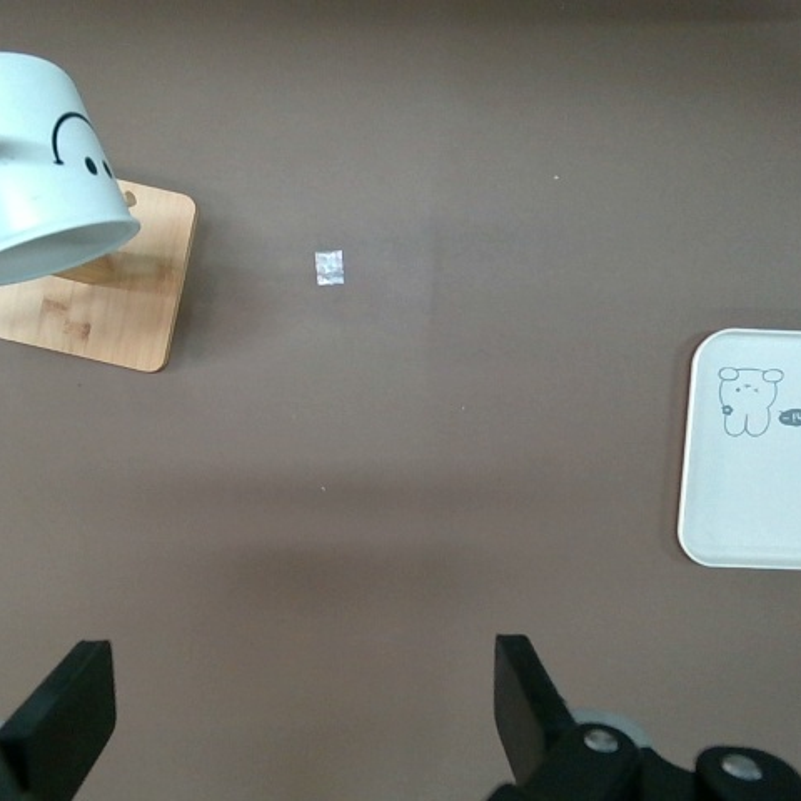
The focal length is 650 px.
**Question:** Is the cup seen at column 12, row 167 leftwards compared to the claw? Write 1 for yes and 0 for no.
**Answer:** 1

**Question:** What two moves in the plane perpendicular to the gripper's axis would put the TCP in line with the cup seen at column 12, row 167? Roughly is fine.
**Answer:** 0.14 meters left, 0.16 meters up.

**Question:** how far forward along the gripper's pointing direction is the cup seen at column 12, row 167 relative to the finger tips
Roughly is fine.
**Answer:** Approximately 0.14 meters.

